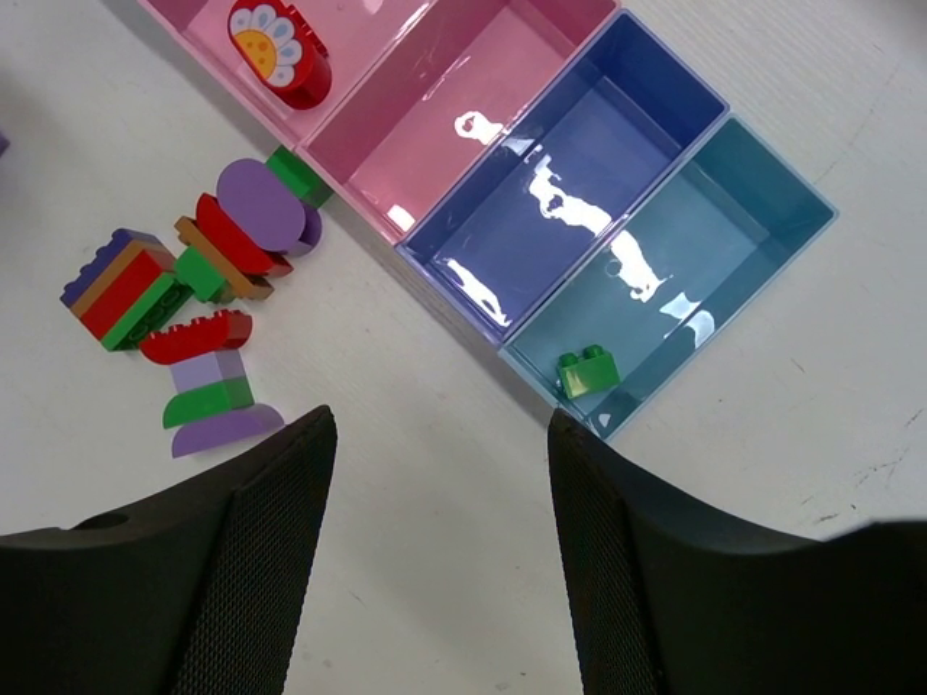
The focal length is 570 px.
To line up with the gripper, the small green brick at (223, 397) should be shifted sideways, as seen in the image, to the right.
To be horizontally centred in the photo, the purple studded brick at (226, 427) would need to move right.
